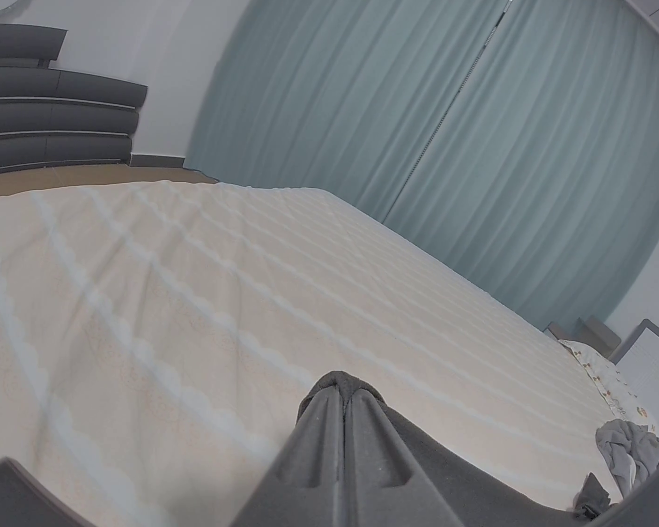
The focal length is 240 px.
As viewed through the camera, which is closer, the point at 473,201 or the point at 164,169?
the point at 473,201

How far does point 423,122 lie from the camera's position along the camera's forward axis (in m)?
1.121

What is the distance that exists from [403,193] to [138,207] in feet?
3.978

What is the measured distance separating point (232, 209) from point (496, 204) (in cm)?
127.8

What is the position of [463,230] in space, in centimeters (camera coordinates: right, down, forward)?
(72.5, -17.9, 119.5)

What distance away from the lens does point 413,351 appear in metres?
0.308

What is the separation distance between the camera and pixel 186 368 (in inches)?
6.09

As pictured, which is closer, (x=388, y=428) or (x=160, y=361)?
(x=388, y=428)

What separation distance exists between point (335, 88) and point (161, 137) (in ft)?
4.081

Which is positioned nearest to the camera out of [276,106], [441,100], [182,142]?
[441,100]

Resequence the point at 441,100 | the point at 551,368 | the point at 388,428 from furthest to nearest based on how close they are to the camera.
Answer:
the point at 441,100 → the point at 551,368 → the point at 388,428

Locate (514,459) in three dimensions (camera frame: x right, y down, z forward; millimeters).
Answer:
(218, 235, 189)

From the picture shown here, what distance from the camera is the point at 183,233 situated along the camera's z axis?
0.970 ft

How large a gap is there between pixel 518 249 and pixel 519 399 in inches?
44.17

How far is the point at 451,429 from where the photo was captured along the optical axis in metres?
0.206

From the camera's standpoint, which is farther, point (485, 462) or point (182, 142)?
point (182, 142)

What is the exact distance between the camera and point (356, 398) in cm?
8.2

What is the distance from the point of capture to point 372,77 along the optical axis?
3.730 feet

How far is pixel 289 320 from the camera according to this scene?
255 millimetres

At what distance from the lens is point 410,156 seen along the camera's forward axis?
118.8 cm

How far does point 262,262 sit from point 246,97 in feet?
5.340

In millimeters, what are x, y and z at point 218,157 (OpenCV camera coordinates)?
(-810, -769, 1593)

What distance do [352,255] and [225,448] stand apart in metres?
0.441
